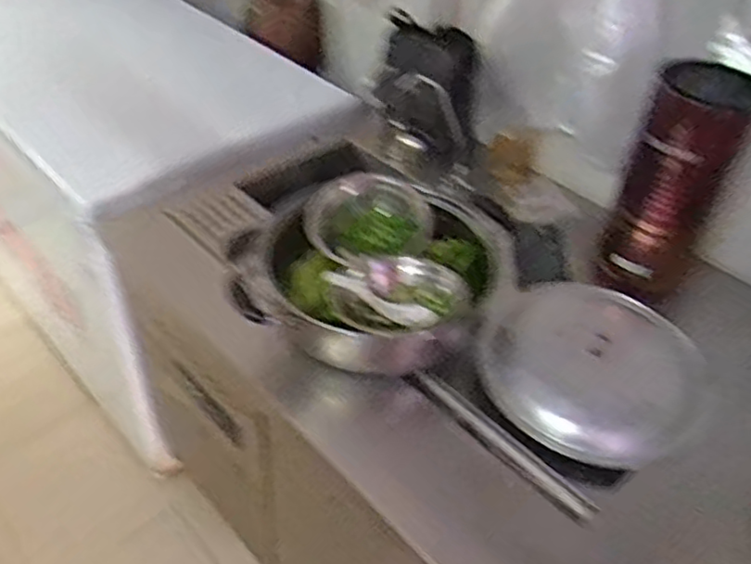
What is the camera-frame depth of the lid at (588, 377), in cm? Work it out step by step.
Opposite edges: (475, 366), (703, 366)
Actual size parallel to the image plane ≈ 29.7 cm
Size in pixels = 703 − 475 = 228 px
Focal length ≈ 670 px
Depth = focal length × actual size / size in pixels = 670 × 29.7 / 228 = 87.3 cm
